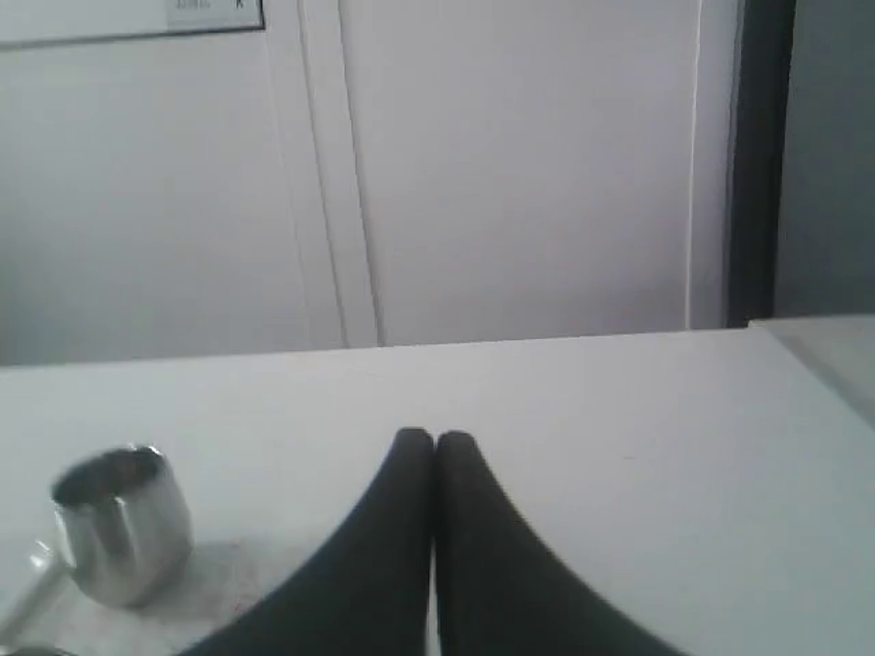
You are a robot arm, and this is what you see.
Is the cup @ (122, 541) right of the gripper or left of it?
left
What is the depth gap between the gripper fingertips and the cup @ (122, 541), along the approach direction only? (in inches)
8.9 inches
